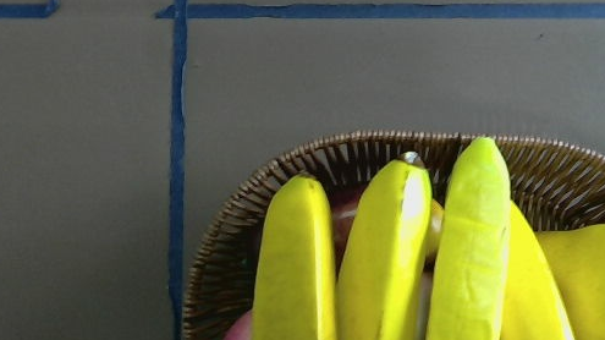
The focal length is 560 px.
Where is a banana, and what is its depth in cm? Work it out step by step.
Location: (379, 279)
Edge pixels: (338, 290), (418, 297)
Size in pixels = √((418 − 338)² + (297 − 290)²) = 80 px
Physical size ≈ 4.0 cm
Distance = focal length × physical size / size in pixels = 560 × 4.0 / 80 = 28.0 cm
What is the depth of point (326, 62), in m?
0.38
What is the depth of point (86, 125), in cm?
39.0
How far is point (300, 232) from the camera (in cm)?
28.7
